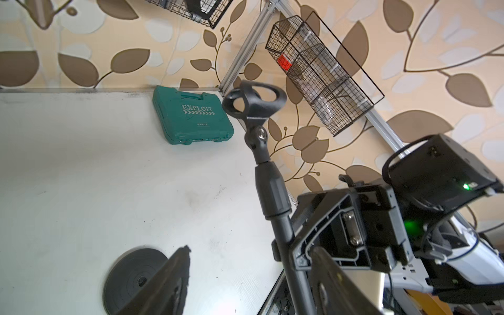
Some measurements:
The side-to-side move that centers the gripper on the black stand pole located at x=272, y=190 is 1.8 cm to the right.
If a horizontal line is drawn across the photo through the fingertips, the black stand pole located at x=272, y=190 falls above it.
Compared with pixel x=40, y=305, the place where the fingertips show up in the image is higher.
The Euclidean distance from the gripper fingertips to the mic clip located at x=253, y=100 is 11.6 cm.
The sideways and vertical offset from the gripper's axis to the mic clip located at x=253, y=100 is 0.2 cm to the right and 5.9 cm up.
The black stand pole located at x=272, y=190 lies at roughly 14.8 cm from the camera.
